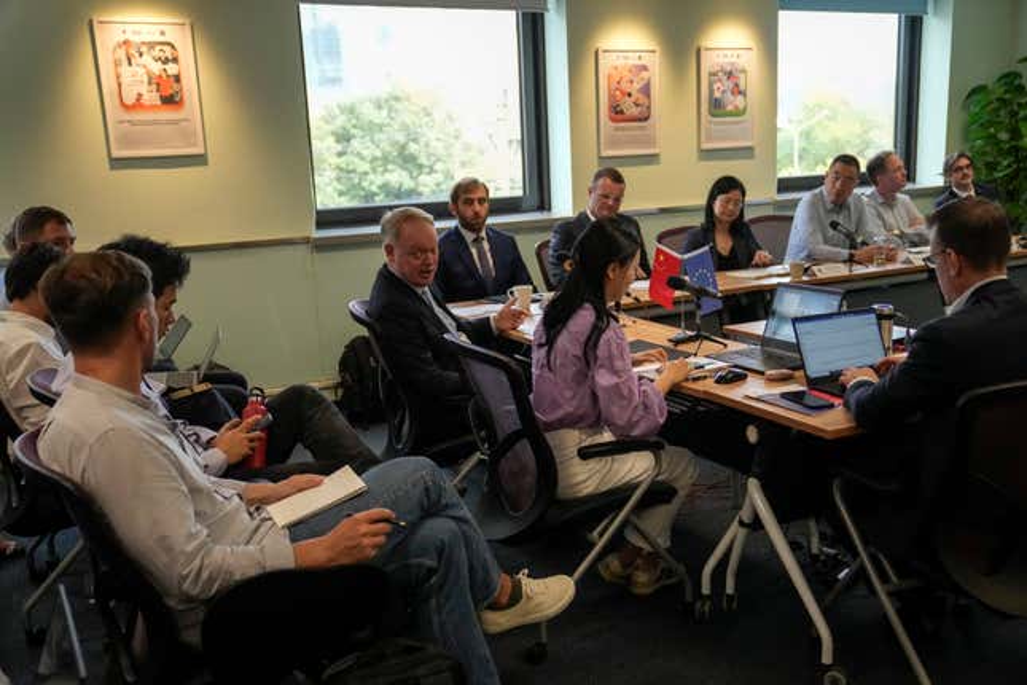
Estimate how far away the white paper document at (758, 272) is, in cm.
459.0
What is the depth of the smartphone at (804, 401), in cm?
231.4
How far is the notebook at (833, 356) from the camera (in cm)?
247.8
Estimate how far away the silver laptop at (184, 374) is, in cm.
273.4
